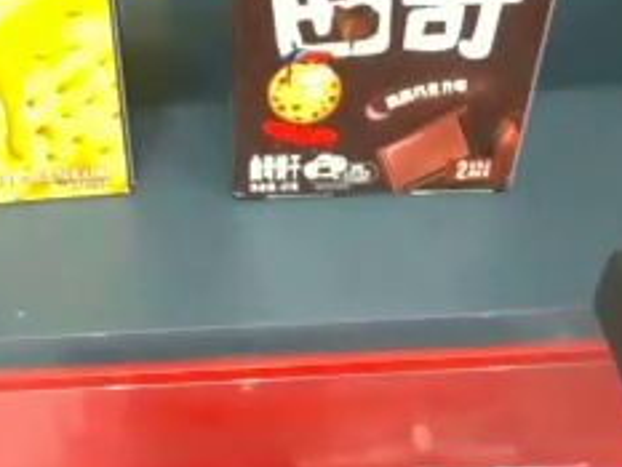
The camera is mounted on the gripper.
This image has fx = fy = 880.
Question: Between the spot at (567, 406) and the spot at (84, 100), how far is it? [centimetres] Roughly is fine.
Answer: 15 centimetres.

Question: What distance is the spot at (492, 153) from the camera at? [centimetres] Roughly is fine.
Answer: 27 centimetres.

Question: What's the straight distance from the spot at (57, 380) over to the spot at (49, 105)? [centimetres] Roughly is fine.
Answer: 8 centimetres.

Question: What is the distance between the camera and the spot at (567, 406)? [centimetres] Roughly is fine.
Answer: 23 centimetres.

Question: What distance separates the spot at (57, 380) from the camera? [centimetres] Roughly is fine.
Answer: 21 centimetres.

